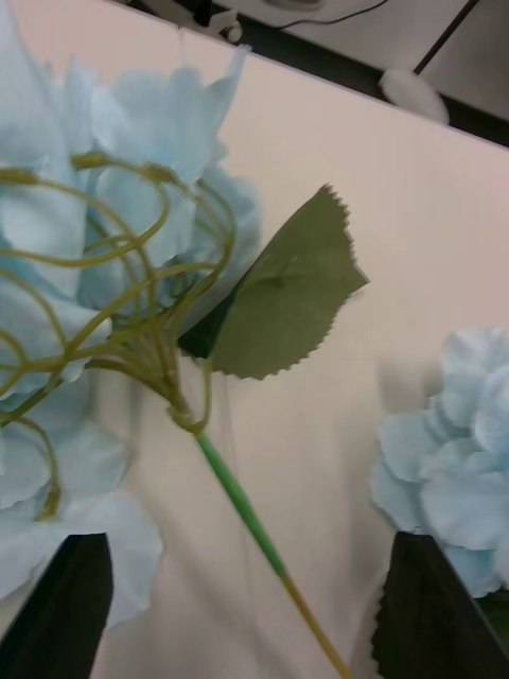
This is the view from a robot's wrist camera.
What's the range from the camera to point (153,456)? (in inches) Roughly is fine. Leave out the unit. 6
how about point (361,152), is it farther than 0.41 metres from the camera nope
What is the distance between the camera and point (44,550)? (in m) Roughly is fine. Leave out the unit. 0.11
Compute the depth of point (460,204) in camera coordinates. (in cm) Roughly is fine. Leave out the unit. 30
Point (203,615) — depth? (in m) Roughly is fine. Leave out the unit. 0.13
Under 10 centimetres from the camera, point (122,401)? nope
